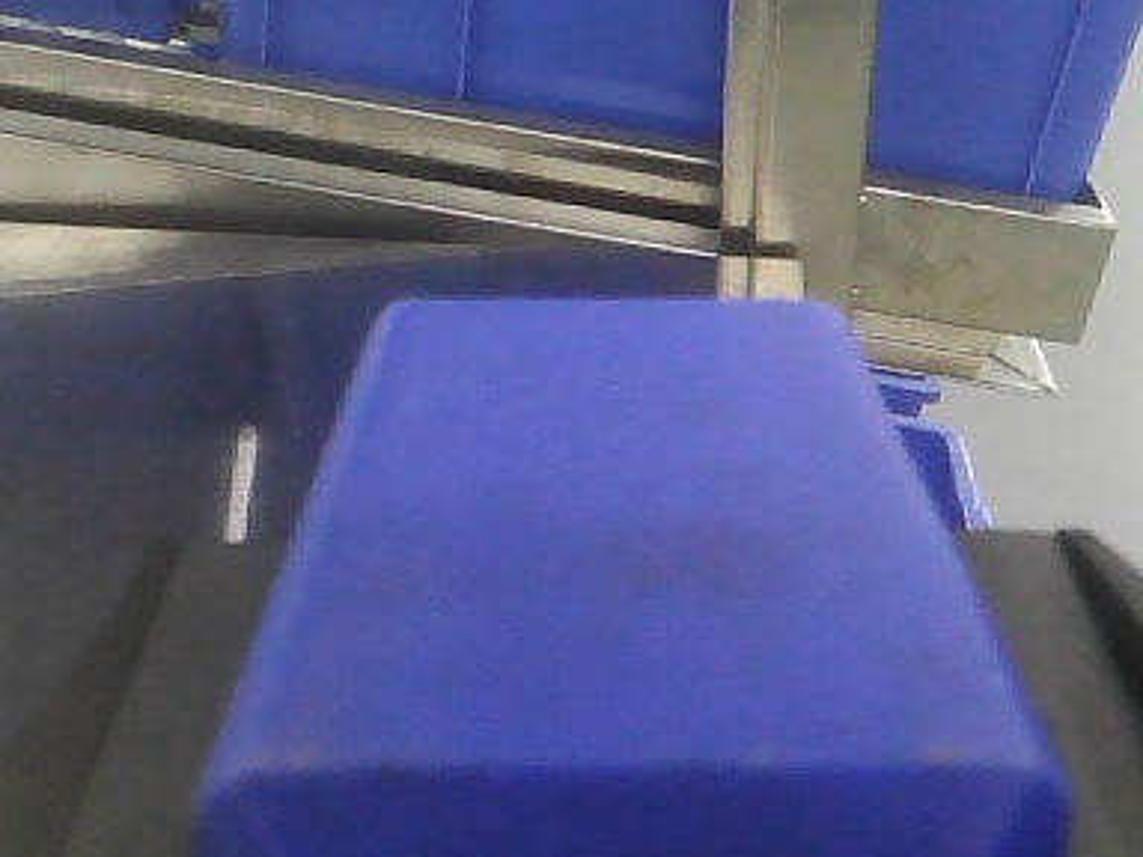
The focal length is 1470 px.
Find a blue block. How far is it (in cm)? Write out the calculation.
Location: (629, 697)
Endpoints: (257, 648), (1001, 648)
Size in pixels = 1001 − 257 = 744 px
True size ≈ 3.9 cm
Depth = focal length × true size / size in pixels = 1470 × 3.9 / 744 = 7.7 cm
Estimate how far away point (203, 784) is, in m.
0.077
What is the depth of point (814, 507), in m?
0.089
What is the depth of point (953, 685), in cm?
7.3
